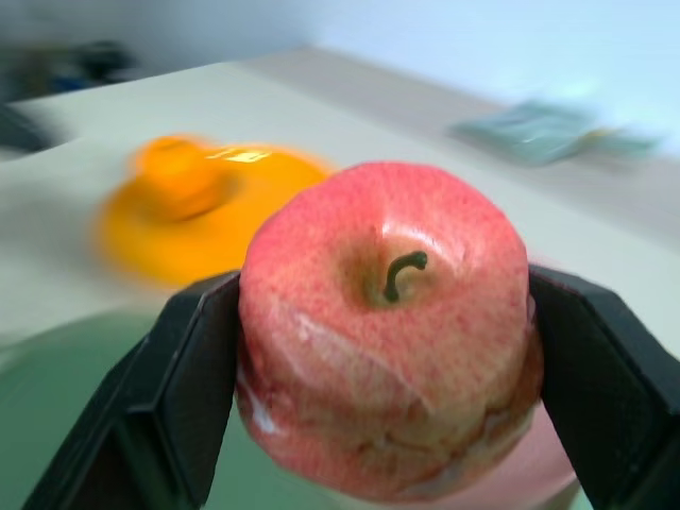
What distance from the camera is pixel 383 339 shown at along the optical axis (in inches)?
2.70

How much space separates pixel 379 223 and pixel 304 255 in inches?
0.69

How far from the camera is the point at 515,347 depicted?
72 mm

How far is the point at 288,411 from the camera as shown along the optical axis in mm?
73

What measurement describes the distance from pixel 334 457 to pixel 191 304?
3.6 centimetres

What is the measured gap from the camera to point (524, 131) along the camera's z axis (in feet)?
1.569

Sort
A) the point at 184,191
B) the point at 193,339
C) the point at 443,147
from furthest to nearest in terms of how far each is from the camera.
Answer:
the point at 443,147, the point at 184,191, the point at 193,339

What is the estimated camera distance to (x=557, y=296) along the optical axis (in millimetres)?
75

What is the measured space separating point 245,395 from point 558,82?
572mm

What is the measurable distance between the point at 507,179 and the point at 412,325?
1.284ft

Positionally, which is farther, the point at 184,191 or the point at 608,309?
the point at 184,191

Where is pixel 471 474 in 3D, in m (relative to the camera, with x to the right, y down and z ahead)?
(0.024, 0.039, 0.073)

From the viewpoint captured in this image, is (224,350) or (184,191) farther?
(184,191)

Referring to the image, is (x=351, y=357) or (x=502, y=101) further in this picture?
(x=502, y=101)

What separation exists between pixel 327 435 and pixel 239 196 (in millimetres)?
330

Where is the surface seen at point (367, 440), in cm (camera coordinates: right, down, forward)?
(0.5, 3.0, 6.8)

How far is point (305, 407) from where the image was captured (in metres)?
0.070

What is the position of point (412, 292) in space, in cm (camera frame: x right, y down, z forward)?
(1.5, 0.7, 8.0)

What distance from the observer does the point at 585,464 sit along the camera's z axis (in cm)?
6.7

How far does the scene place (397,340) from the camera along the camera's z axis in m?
0.069

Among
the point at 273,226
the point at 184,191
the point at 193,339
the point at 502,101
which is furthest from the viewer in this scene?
the point at 502,101

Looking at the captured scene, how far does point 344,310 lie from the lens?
72 millimetres
